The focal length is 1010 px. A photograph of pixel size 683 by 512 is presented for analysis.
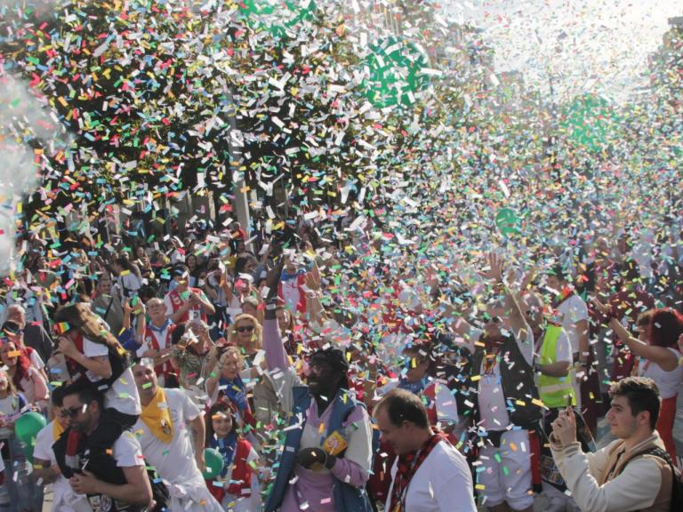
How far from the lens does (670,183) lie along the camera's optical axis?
2094cm

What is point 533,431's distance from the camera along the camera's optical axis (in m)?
7.31

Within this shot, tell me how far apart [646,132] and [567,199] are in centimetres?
564

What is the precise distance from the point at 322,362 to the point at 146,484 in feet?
3.69

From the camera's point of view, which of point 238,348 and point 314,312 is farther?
point 314,312

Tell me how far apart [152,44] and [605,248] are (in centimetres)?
629

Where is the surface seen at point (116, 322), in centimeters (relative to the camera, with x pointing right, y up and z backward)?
(-245, -72, -1111)

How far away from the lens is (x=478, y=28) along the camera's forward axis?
19.0m

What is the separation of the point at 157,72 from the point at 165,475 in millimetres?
7670

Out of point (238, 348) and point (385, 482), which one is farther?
point (238, 348)

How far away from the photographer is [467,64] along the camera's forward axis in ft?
80.7

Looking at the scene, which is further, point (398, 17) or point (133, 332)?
point (398, 17)

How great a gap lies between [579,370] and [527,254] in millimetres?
5274

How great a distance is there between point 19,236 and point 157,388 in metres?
8.10

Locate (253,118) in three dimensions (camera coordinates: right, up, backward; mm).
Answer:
(-1545, 2424, -17914)

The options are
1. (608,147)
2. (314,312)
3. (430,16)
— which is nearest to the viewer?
(314,312)

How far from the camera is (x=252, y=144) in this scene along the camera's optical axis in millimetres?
20230

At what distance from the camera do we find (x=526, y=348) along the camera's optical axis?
7.40 metres

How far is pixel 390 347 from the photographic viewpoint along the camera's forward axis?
8.03 metres

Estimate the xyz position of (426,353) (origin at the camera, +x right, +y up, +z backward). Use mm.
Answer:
(586, -672, -6985)

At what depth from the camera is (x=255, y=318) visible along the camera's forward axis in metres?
8.08

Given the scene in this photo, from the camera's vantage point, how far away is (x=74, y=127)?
17.2m

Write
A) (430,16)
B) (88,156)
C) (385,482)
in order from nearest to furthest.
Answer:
(385,482) < (88,156) < (430,16)
